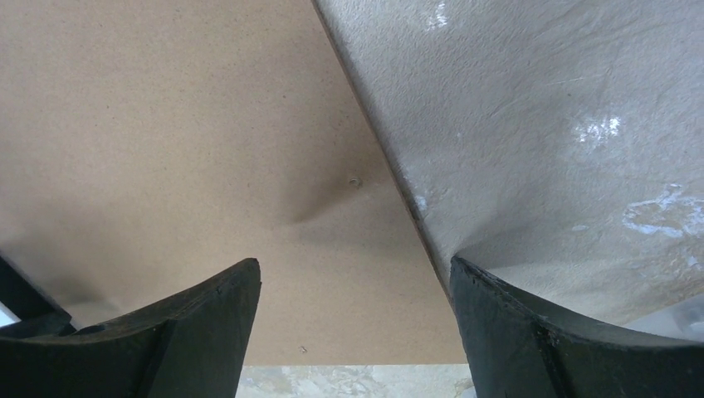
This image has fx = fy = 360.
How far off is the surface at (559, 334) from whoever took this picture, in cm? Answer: 7.0 cm.
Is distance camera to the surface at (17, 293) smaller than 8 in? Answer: Nope.
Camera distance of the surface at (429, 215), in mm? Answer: 141 mm.
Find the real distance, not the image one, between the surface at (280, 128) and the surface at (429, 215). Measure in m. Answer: 0.067 m.
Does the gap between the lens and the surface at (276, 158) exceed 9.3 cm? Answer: Yep.
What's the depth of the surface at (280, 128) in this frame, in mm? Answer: 138 mm.
